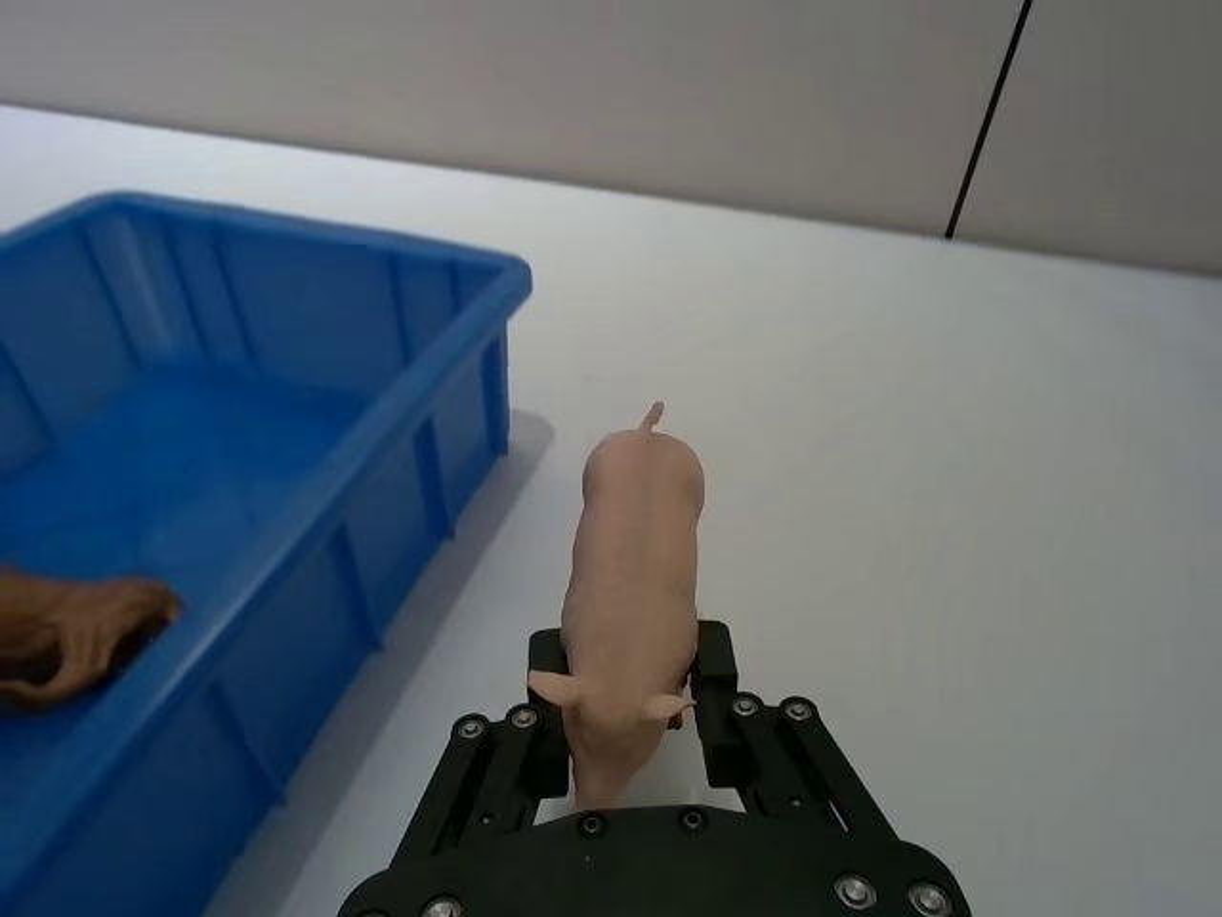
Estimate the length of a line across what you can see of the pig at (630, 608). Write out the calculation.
True span ≈ 2.9 cm
Opposite edges: (568, 592), (695, 625)
Span in pixels = sqrt((695 - 568)^2 + (625 - 592)^2) = 131 px
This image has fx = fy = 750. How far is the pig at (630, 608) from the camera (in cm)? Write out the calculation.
Distance = focal length * true span / span in pixels = 750 * 2.9 / 131 = 16.6 cm
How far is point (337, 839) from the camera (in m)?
0.178
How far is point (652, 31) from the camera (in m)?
0.449
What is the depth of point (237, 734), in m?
0.159
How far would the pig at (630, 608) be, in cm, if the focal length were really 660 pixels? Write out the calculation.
Distance = focal length * true span / span in pixels = 660 * 2.9 / 131 = 14.6 cm
